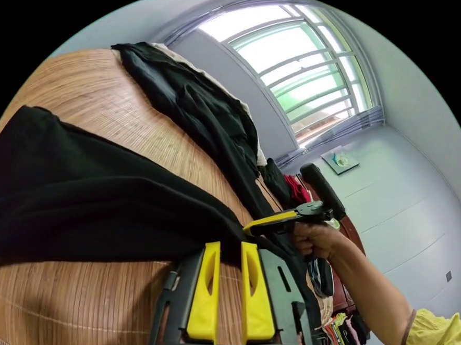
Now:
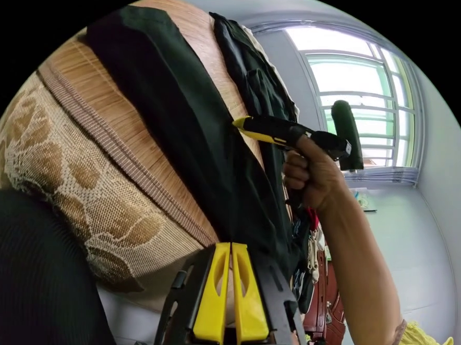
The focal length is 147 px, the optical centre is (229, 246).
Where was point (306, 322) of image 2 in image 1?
[336, 301]
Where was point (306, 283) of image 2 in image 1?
[322, 268]
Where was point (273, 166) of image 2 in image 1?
[246, 186]
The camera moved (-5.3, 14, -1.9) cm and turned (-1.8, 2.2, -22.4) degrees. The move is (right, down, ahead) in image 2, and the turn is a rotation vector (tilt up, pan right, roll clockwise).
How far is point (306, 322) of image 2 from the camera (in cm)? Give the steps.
In image 1: (336, 301)
Lens distortion: too large to triangulate
Depth by eye ≈ 164.8 cm
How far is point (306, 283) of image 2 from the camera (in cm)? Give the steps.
In image 1: (322, 268)
Lens distortion: too large to triangulate
Depth by eye ≈ 148.0 cm
